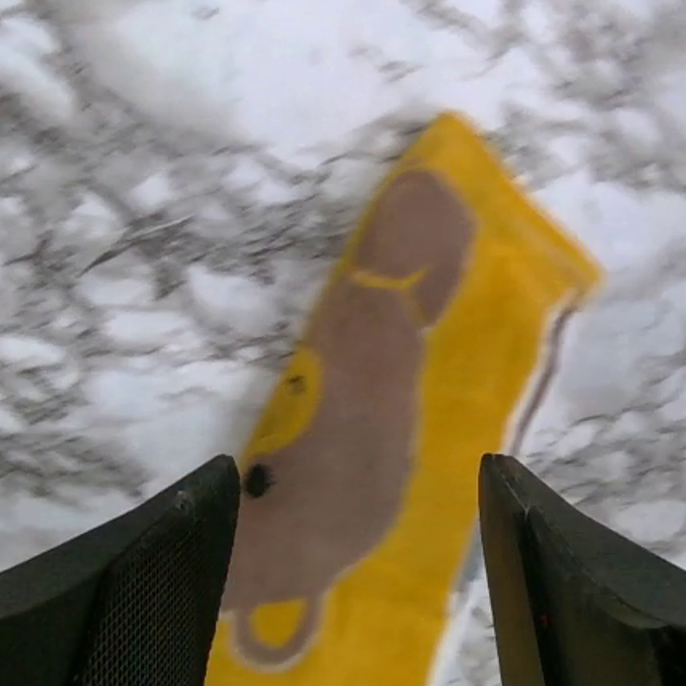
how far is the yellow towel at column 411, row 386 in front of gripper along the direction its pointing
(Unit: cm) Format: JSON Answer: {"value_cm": 10.1}
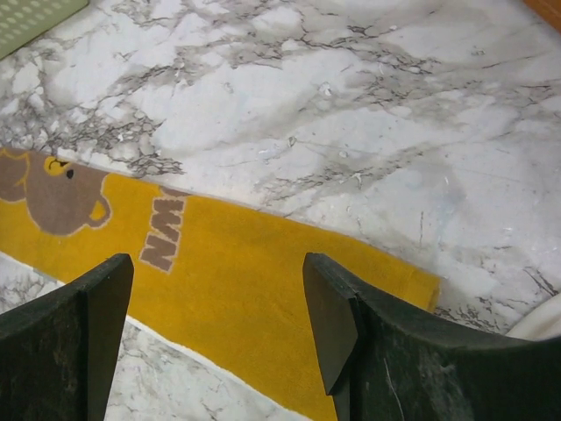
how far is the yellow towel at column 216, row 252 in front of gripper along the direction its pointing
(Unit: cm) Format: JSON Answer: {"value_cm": 9.2}
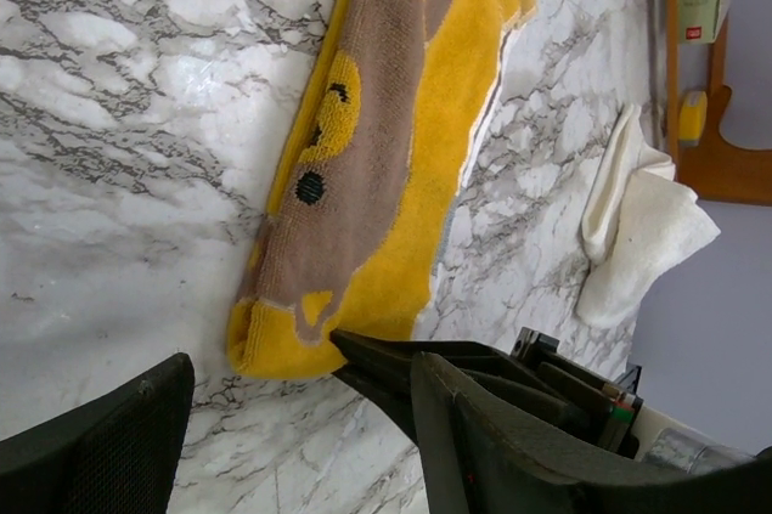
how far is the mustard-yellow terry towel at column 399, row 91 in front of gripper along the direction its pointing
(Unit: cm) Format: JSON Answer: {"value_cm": 13.4}
